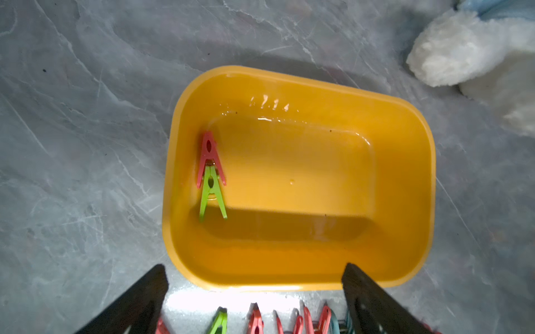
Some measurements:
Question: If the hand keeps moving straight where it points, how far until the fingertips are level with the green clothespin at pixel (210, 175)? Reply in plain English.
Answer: Looking down the gripper's axis, the fingertips are behind the green clothespin at pixel (210, 175) by 110 mm.

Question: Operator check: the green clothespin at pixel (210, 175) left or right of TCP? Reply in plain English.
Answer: To bring the tool in line with the green clothespin at pixel (210, 175), nudge it left.

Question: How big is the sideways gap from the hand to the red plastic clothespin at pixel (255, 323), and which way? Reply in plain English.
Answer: The side offset from the fingertips to the red plastic clothespin at pixel (255, 323) works out to 4 mm to the left.

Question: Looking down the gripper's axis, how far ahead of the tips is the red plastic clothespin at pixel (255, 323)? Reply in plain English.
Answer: The red plastic clothespin at pixel (255, 323) lies ahead of the gripper tips, along the gripper axis, by 46 mm.

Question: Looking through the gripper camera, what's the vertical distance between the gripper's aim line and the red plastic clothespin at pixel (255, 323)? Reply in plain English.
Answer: On the wrist cam picture, the red plastic clothespin at pixel (255, 323) is away from where the fingers aim, vertically, by 141 mm down.

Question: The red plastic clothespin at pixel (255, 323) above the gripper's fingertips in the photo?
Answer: No.

